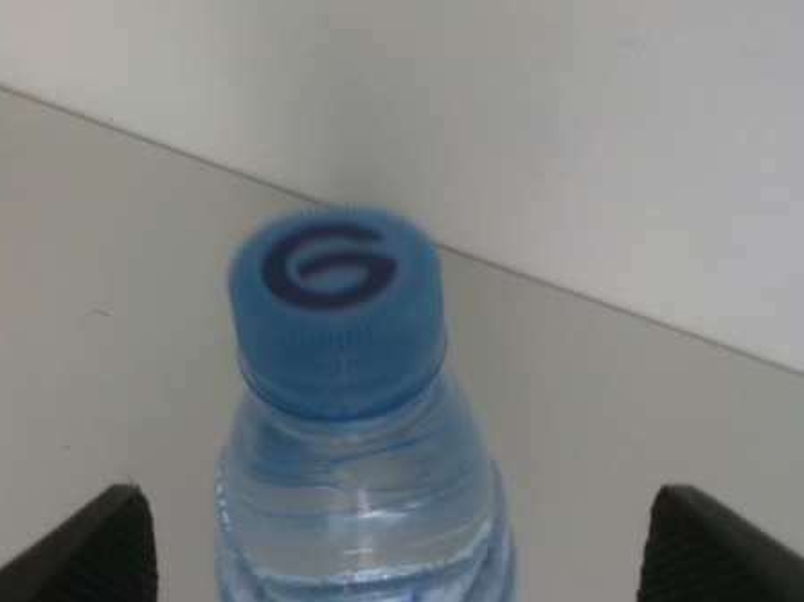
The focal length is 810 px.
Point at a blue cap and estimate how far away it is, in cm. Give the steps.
Pixel: (355, 338)
Edge pixels: (233, 322), (441, 304)
Span in the image = √((441 - 233)² + (322 - 304)²) = 209 px
Real span ≈ 9.7 cm
Depth = focal length · real span / span in the image = 810 · 9.7 / 209 = 37.6 cm
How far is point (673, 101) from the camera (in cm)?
28.0
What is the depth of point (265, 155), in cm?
41.6
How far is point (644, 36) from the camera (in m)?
0.271
